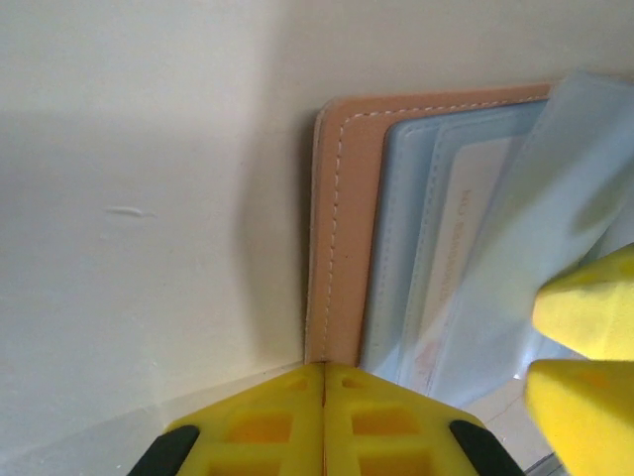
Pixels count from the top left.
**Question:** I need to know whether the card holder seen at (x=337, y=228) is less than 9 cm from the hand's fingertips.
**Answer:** Yep.

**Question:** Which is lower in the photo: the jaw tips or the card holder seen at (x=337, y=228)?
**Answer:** The jaw tips.

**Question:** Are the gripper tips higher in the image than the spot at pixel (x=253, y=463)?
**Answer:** Yep.

